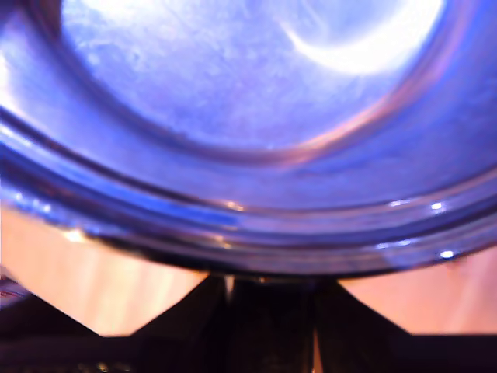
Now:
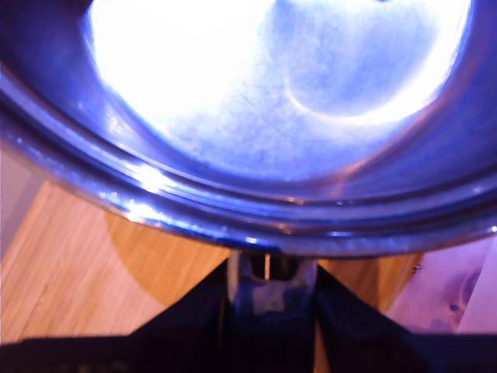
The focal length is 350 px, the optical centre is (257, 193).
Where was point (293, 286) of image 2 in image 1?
moved
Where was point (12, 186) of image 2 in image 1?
out of view
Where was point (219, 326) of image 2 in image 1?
on the gripper
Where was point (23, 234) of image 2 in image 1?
out of view
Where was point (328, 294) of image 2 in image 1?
on the gripper
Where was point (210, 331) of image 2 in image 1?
on the gripper
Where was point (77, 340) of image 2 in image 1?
on the gripper
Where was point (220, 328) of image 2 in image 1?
on the gripper
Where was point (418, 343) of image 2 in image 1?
on the gripper
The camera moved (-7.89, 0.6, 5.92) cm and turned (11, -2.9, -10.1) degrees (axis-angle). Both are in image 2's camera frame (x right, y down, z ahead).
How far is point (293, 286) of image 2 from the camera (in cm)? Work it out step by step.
Match in image 1: it moved, so can't triangulate
Depth by eye ≈ 9.3 cm
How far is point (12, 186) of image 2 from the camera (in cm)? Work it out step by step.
Match in image 1: out of view, so can't triangulate
Depth by eye ≈ 33.3 cm
